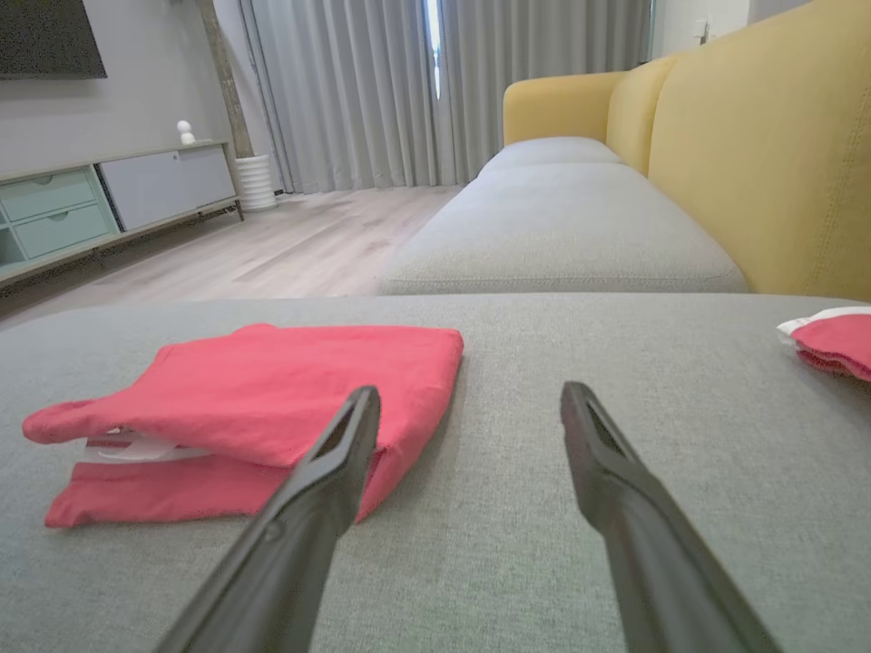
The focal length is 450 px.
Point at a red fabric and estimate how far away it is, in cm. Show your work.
Location: (239, 393)
Edge pixels: (23, 429), (440, 418)
Span in the image = √((440 − 23)² + (429 − 418)²) = 417 px
Actual span ≈ 21.9 cm
Depth = focal length × actual span ÷ span in the image = 450 × 21.9 ÷ 417 = 23.6 cm
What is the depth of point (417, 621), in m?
0.177
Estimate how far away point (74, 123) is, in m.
2.146
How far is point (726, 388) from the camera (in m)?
0.283
